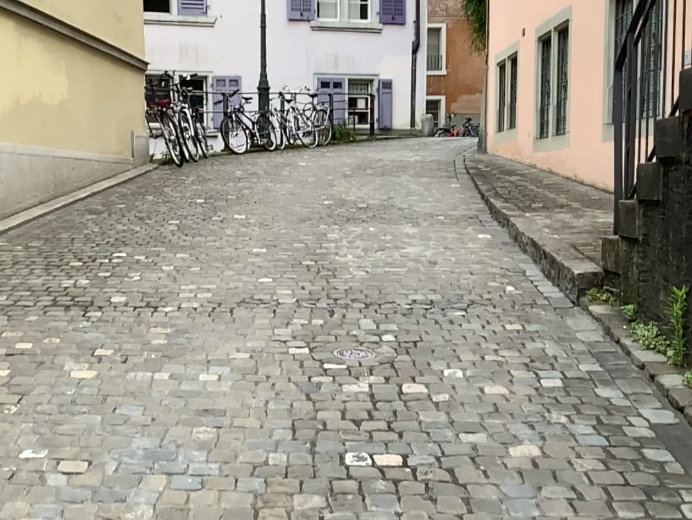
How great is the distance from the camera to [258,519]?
115 inches

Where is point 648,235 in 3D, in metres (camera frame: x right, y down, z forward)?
(1.33, -0.11, 4.69)

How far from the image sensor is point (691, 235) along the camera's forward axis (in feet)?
13.6

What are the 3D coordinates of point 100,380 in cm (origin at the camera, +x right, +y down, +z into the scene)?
(-99, 48, 404)

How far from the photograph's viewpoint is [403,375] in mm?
4207

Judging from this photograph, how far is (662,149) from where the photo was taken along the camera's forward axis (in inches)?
175

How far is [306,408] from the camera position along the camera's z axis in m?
3.79

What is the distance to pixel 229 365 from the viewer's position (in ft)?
14.0

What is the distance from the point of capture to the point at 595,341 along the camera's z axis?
4808 millimetres

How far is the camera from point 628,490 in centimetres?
321

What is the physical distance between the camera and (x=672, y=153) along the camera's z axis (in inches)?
171
